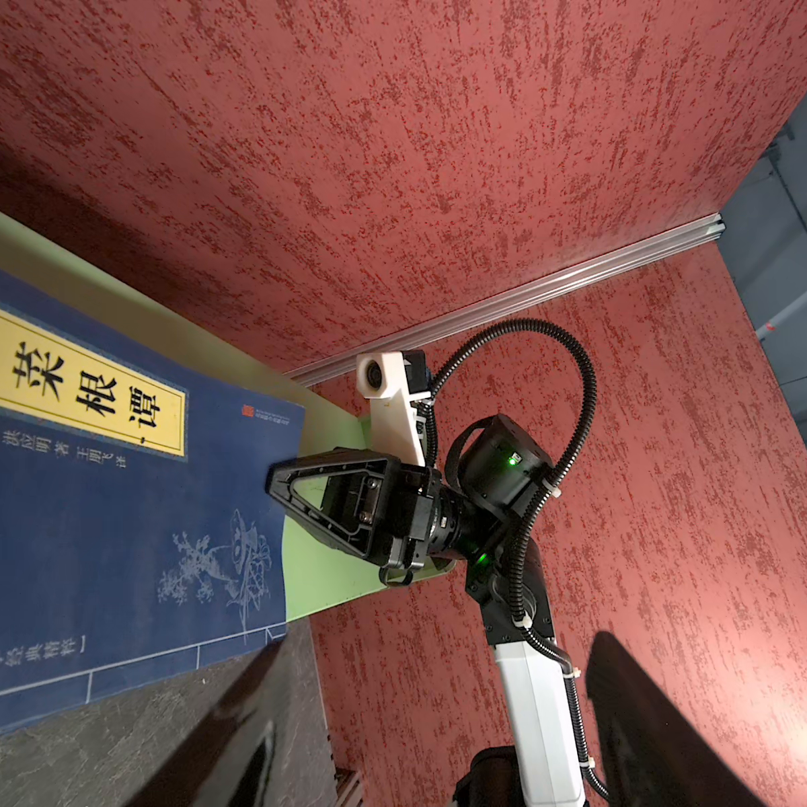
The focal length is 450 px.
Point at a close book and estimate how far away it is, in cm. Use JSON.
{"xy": [49, 525], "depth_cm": 15.7}
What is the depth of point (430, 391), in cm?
35.4
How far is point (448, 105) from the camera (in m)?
0.447
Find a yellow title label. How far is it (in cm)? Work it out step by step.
Location: (22, 368)
Endpoints: (61, 424), (84, 346)
Size in the image = sqrt((84 - 61)^2 + (424 - 346)^2) = 81 px
Actual size: about 3.0 cm
Distance = focal length * actual size / size in the image = 450 * 3.0 / 81 = 16.7 cm
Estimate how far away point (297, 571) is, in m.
0.355
